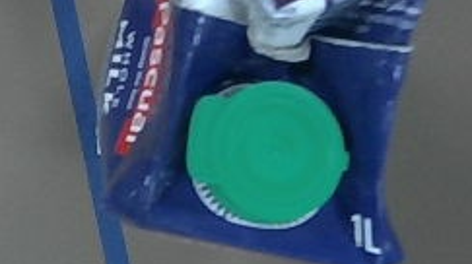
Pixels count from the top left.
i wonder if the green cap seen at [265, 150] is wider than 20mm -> yes
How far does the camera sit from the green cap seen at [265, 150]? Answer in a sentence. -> The z-distance from the camera to the green cap seen at [265, 150] is 204mm.
